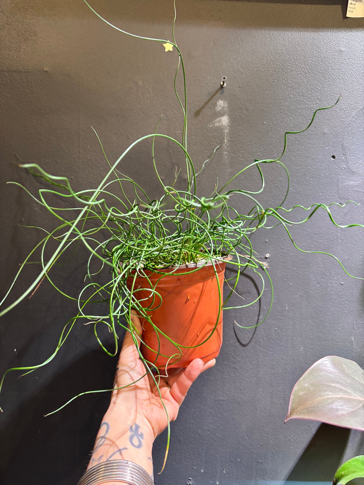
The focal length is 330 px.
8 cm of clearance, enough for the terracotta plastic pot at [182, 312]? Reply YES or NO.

NO

